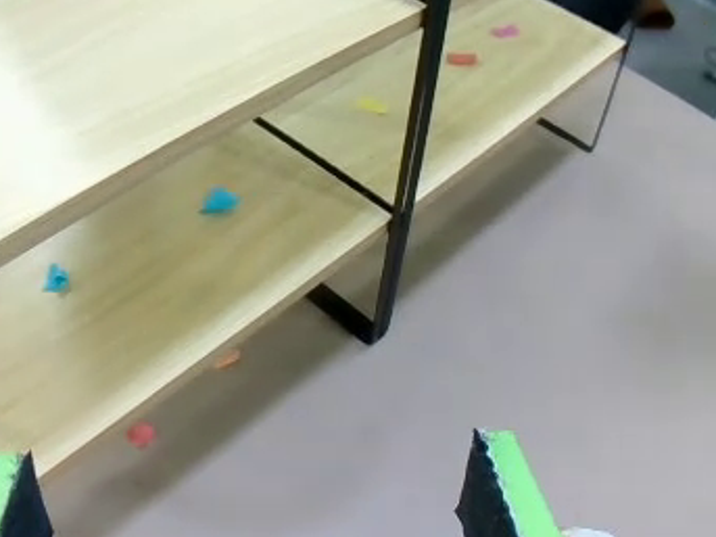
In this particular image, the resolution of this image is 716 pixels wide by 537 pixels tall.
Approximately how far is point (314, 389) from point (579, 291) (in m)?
0.294

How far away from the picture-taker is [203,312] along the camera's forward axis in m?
0.491

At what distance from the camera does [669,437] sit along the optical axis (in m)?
0.649

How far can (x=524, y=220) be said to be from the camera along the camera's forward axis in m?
0.811

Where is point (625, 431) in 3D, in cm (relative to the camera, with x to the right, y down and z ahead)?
(24.5, 14.5, 65.0)

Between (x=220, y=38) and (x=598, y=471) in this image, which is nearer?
(x=220, y=38)

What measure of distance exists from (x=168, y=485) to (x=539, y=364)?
0.350 m

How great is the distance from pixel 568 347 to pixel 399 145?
0.256m

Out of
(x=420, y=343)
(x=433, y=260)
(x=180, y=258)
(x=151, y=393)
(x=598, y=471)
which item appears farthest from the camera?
(x=433, y=260)

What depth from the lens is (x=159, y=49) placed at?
378 mm

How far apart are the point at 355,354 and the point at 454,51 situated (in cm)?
31.2

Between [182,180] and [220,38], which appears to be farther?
[182,180]

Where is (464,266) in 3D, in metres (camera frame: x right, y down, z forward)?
(0.108, -0.002, 0.759)

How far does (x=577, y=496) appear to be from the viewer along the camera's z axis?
1.982 ft

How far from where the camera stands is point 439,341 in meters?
0.695

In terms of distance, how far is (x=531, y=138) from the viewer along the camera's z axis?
2.974 feet

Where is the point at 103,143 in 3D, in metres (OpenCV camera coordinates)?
(-0.115, -0.057, 0.327)

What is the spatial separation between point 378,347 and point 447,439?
108 millimetres

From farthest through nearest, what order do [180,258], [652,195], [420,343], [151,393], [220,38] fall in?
[652,195]
[420,343]
[180,258]
[151,393]
[220,38]

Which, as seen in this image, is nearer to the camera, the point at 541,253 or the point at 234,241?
the point at 234,241

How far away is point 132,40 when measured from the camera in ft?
1.251

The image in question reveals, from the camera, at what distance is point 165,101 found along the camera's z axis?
1.149 feet
